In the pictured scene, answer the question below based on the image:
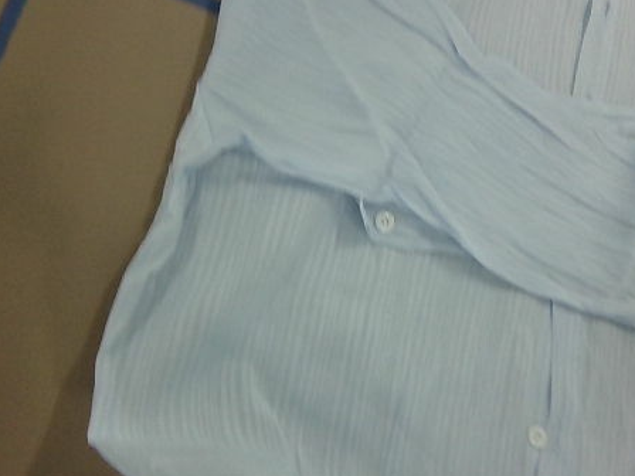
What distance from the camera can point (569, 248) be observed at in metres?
0.420

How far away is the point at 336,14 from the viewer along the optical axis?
0.393 metres

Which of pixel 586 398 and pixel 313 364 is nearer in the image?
pixel 313 364

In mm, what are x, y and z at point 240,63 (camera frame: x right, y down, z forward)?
(-44, -100, 373)

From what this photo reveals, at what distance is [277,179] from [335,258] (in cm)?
5.5

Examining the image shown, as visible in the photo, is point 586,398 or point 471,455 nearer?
point 471,455

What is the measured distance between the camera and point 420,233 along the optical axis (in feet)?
1.281

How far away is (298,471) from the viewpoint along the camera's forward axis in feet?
1.120

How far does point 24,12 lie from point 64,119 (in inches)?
2.48

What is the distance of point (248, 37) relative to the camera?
37.7 cm

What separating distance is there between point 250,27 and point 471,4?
15.6cm

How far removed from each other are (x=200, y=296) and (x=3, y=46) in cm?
17.0

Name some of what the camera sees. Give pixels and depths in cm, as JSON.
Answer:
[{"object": "shirt", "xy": [425, 216], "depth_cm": 38.9}]

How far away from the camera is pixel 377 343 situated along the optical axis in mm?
367

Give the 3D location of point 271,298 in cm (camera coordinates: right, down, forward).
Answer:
(-2.5, 3.2, 35.4)

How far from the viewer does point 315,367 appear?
35.4 centimetres

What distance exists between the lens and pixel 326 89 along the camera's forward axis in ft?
1.250

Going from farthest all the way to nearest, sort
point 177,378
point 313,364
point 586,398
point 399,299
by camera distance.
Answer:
1. point 586,398
2. point 399,299
3. point 313,364
4. point 177,378
